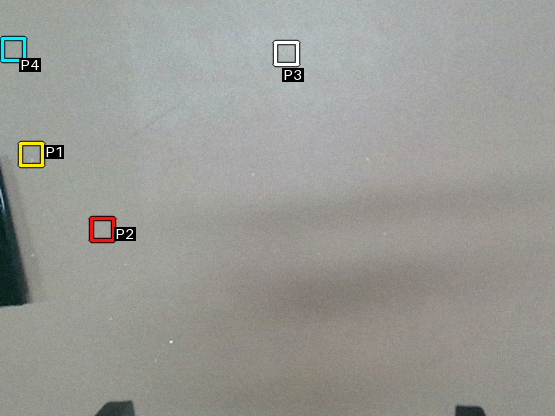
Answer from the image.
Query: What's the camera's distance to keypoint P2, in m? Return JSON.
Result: {"estimate_m": 0.588}
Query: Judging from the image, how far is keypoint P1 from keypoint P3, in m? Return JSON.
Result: {"estimate_m": 0.279}
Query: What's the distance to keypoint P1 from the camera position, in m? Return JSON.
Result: {"estimate_m": 0.581}
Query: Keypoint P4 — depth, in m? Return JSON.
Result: {"estimate_m": 0.564}
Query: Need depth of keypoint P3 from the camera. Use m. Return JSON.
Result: {"estimate_m": 0.542}
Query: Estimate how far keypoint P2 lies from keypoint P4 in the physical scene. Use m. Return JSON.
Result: {"estimate_m": 0.197}
